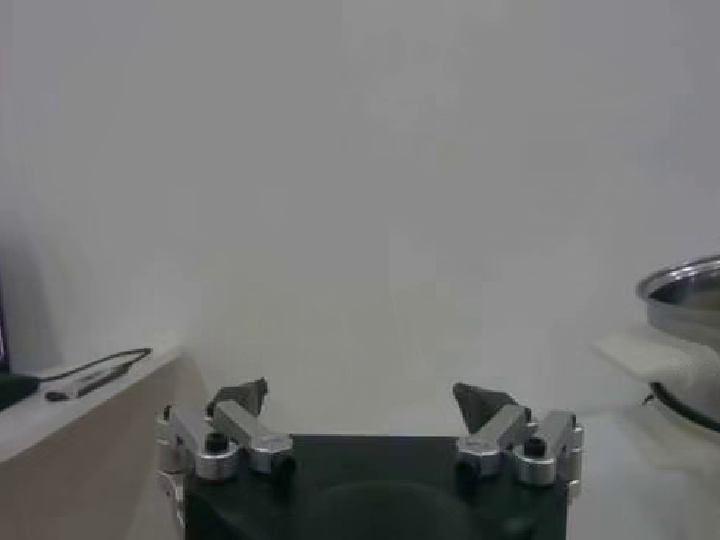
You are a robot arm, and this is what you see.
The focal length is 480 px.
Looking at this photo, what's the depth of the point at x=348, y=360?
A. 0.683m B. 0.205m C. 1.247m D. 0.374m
A.
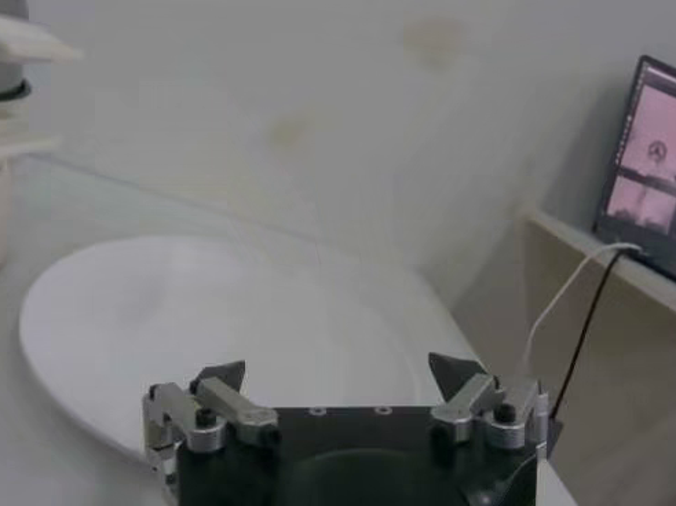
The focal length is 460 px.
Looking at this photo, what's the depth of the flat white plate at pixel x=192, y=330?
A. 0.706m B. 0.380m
B.
